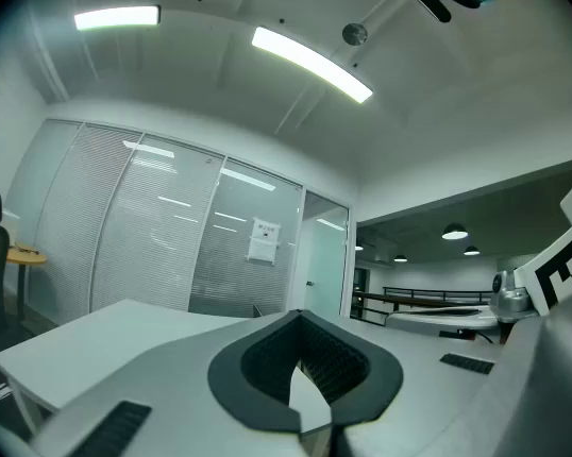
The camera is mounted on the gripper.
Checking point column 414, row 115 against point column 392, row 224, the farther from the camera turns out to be point column 392, row 224.
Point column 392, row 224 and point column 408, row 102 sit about 4.64 m from each other.
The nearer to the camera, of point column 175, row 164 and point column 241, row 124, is point column 175, row 164.
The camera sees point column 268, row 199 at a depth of 2.04 m.
